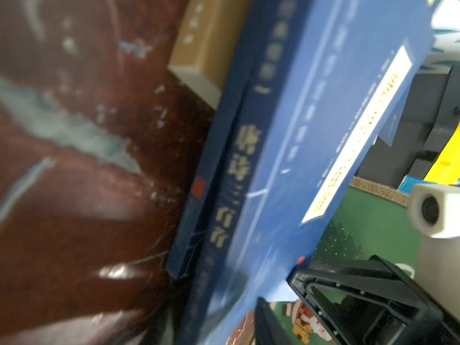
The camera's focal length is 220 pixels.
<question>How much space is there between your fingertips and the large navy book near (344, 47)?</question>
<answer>Around 3.9 in to the large navy book near (344, 47).</answer>
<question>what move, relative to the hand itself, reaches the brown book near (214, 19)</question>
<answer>Estimate: 0.0 in left, 3.9 in up and 0.3 in forward.</answer>
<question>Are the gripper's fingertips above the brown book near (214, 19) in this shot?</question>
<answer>No.</answer>
